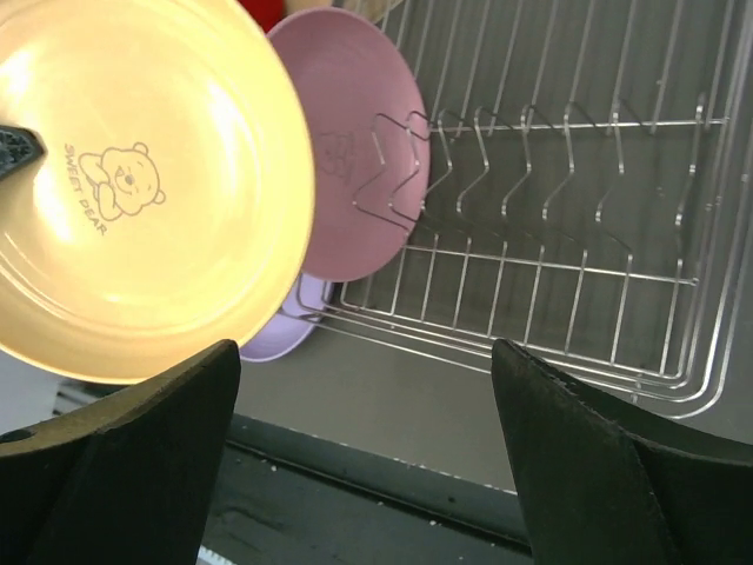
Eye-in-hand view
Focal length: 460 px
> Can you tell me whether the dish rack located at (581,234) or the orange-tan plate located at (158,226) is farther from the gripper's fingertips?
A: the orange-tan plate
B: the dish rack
B: the dish rack
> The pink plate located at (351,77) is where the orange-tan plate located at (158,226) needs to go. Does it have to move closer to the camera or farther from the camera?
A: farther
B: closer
A: farther
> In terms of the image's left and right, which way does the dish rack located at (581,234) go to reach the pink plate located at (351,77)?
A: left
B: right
A: left
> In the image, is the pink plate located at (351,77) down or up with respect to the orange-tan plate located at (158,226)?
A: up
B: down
A: up
